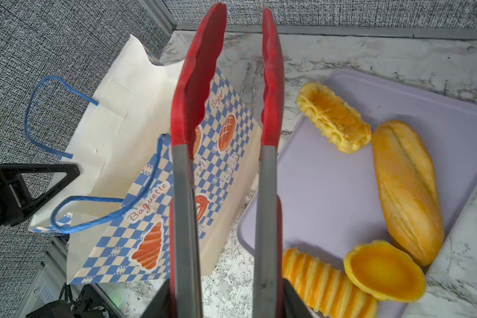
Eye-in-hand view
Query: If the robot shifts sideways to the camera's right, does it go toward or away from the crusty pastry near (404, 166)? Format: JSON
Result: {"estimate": "toward"}
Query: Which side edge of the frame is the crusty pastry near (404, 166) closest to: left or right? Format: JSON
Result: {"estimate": "right"}
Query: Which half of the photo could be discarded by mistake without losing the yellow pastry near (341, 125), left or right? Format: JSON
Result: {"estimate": "left"}
